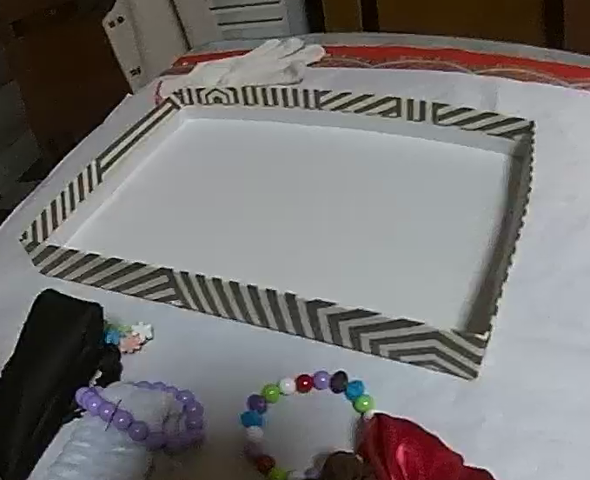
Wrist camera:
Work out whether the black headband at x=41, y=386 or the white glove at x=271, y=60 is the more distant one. white glove
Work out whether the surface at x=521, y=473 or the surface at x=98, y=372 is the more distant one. surface at x=98, y=372
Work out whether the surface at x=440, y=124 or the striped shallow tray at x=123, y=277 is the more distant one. surface at x=440, y=124
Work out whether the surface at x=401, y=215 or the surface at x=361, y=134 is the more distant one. surface at x=361, y=134
